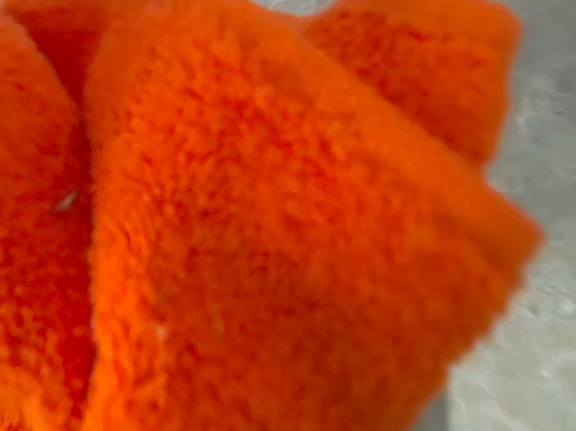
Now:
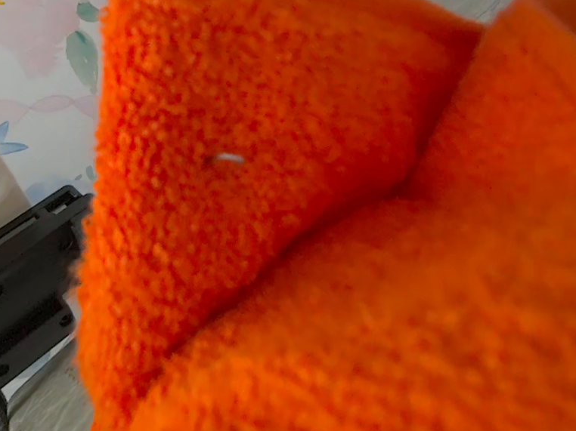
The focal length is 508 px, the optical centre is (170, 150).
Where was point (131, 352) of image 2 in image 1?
moved
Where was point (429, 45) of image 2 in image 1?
moved
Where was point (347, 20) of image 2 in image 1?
moved
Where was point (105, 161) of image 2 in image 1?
moved
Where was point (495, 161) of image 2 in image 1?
moved
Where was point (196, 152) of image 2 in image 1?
moved
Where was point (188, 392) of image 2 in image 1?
moved
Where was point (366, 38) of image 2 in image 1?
moved
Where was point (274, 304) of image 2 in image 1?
moved
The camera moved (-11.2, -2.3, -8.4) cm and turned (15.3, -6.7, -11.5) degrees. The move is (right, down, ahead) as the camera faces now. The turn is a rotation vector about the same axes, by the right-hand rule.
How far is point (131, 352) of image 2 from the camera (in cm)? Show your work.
In image 1: it moved, so can't triangulate
Depth ~ 6.7 cm
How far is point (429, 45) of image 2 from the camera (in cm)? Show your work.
In image 1: it moved, so can't triangulate
Depth ~ 7.3 cm
